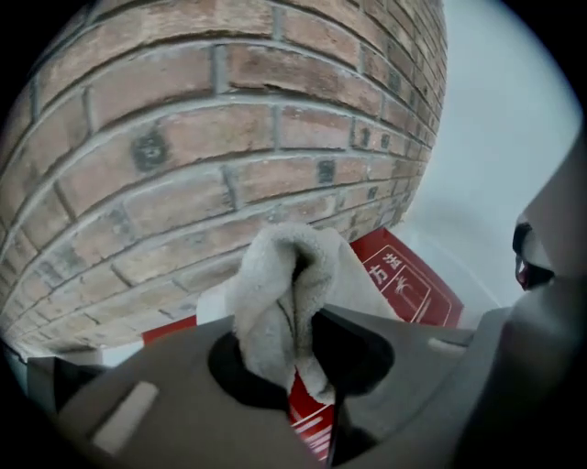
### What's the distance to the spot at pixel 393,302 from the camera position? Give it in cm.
Depth: 12.0 cm.

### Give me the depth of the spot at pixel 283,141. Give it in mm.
That's 136 mm.

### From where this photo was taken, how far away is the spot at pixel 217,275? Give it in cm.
Depth: 20.1 cm.

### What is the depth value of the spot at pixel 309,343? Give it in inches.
Maybe 3.4 in.

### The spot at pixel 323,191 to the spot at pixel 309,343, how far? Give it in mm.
It comes to 201 mm.

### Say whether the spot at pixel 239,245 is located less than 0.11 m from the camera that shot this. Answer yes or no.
No

